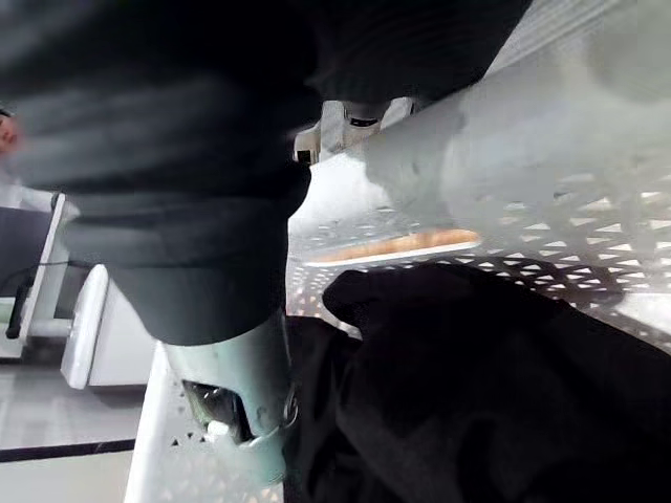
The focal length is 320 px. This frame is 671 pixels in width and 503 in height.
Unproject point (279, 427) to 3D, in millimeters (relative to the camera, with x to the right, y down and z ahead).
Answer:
(-11, 39, 75)

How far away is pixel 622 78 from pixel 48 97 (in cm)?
8.0

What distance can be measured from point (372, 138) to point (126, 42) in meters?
0.076

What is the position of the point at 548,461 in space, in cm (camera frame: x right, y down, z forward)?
(6.2, 5.6, 8.8)

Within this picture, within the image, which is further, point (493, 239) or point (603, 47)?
point (493, 239)

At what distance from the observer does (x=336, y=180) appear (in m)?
0.110

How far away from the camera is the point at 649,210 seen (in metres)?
0.067

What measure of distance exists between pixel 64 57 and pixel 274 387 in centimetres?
6.5

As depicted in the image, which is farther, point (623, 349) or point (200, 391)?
point (623, 349)

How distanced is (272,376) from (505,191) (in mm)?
71

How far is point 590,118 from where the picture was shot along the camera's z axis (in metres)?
0.056

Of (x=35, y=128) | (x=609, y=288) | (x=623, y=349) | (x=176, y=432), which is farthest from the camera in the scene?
(x=176, y=432)

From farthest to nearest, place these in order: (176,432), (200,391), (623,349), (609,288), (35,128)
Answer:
1. (176,432)
2. (609,288)
3. (623,349)
4. (200,391)
5. (35,128)

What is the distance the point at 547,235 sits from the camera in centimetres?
9.0

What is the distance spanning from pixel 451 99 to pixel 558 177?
0.098 ft

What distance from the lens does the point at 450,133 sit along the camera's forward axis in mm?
77

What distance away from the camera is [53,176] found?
47 mm

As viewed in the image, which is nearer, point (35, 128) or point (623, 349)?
point (35, 128)

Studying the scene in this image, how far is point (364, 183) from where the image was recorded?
101 millimetres

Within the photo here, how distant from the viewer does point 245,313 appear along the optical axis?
0.062m

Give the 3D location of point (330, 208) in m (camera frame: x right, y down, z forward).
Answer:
(0.001, -0.020, 0.115)

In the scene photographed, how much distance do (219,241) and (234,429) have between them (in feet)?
0.146

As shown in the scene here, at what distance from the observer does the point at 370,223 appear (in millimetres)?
112
